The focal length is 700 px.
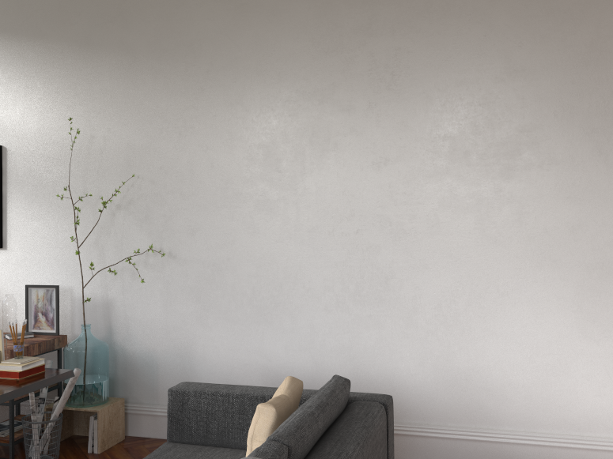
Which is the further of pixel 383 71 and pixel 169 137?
pixel 169 137

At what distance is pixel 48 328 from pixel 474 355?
3.06 metres

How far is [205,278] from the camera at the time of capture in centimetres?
503

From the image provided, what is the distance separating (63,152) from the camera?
533 cm

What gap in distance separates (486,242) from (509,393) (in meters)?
0.96

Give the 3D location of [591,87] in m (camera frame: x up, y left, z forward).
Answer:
(0.87, -1.75, 4.34)

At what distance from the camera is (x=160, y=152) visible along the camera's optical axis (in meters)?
5.11

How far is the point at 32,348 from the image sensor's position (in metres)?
4.78

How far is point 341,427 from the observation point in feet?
10.3

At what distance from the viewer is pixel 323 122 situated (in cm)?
479

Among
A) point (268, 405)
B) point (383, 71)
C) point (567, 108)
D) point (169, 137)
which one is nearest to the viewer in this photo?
point (268, 405)

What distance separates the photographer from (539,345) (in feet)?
14.6

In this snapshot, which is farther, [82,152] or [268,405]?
[82,152]

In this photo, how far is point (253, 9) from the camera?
16.1 ft

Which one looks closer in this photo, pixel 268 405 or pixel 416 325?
pixel 268 405

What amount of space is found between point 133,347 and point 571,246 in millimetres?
3125

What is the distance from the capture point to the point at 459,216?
4557 mm

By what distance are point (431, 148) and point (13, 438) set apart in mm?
3367

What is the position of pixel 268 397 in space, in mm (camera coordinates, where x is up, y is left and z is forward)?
(-898, 203, 3754)

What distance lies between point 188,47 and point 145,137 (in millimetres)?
733

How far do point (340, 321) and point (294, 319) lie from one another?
0.32m

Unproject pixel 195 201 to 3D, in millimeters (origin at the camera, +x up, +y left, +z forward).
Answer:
(200, 801, 5042)

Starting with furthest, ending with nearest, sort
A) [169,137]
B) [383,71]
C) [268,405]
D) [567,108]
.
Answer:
[169,137] → [383,71] → [567,108] → [268,405]
